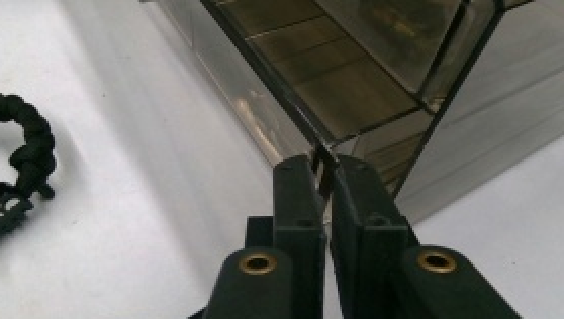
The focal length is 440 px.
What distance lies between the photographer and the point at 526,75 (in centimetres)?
10.9

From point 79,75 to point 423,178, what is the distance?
15.7cm

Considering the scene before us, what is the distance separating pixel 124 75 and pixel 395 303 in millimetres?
166

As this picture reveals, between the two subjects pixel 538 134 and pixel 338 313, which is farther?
pixel 538 134

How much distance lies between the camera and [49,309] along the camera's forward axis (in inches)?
5.37

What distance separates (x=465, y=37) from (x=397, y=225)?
0.130 ft

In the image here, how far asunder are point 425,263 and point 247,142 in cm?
12.1

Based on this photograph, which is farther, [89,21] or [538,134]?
[89,21]

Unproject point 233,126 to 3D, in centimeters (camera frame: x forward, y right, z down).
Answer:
(18.6, -2.0, -1.4)

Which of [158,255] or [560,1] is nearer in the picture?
[560,1]

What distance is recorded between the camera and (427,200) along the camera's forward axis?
150mm

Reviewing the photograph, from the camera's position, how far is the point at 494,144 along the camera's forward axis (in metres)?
0.143

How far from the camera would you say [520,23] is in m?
0.083

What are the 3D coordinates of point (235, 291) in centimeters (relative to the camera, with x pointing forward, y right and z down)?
(6.3, -0.7, 1.9)

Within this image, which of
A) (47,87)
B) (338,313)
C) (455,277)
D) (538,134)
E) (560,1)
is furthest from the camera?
(47,87)

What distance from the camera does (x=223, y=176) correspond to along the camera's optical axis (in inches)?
6.72

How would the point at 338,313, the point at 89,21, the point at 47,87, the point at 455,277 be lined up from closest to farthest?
the point at 455,277
the point at 338,313
the point at 47,87
the point at 89,21

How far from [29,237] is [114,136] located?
4.9 centimetres

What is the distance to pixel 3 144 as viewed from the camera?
171 mm

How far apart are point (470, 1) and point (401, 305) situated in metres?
0.055

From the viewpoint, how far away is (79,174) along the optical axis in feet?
0.545

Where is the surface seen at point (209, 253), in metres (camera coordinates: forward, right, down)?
(0.152, -0.025, 0.032)

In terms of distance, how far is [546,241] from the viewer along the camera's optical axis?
6.55 inches
